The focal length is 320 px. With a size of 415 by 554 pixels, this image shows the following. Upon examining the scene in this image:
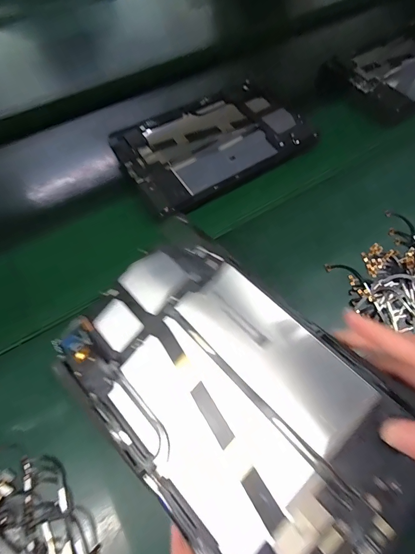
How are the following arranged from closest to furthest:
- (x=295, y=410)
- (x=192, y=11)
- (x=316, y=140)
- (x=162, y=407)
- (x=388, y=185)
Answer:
(x=295, y=410), (x=162, y=407), (x=316, y=140), (x=388, y=185), (x=192, y=11)

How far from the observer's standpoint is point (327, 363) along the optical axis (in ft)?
0.71

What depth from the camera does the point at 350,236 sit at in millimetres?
356

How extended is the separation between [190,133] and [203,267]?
0.25m

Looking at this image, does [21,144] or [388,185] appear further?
[21,144]

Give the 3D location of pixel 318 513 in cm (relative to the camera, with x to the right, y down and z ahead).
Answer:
(6.5, 13.6, 19.6)

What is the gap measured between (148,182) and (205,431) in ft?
0.91

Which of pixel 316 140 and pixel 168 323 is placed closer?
pixel 168 323

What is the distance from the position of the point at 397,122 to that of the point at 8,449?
576 mm

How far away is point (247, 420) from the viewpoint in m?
0.22

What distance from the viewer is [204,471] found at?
0.730 feet

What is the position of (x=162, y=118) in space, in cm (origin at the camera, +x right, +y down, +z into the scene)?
(-6.1, -22.1, 43.7)

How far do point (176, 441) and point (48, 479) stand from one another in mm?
122

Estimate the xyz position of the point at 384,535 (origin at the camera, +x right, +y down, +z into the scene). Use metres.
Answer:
(0.098, 0.141, 0.184)

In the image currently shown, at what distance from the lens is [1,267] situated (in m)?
0.76

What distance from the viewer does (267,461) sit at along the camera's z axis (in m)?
0.21

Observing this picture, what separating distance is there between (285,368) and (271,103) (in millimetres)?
384

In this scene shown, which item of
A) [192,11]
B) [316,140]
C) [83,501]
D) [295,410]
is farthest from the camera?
[192,11]

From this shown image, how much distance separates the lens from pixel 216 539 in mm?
212

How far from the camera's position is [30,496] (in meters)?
0.27

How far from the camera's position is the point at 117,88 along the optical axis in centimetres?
87.8

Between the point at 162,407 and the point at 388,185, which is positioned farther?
the point at 388,185

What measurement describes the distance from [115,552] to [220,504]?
0.337 feet
